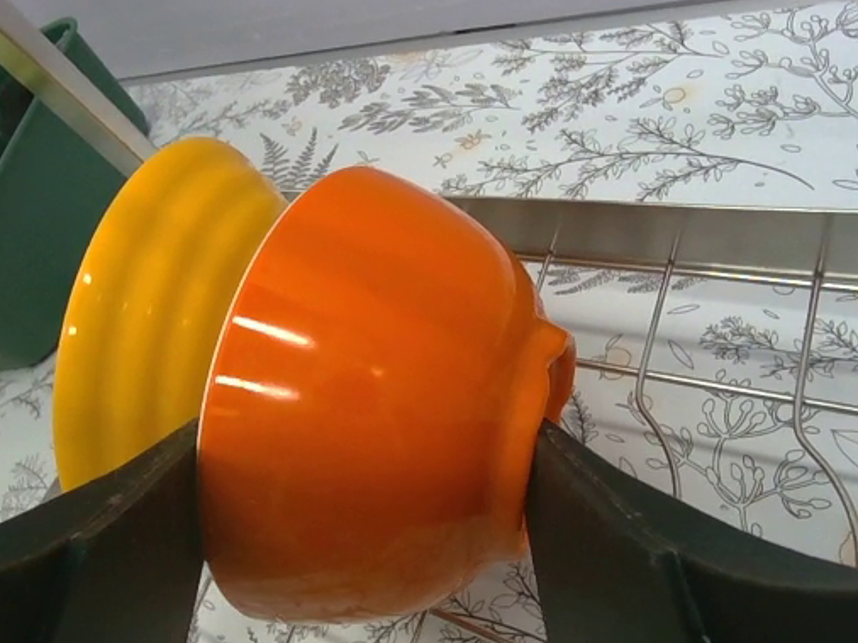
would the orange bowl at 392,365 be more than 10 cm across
No.
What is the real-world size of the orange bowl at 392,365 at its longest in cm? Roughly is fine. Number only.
10
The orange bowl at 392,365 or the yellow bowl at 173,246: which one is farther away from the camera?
yellow bowl
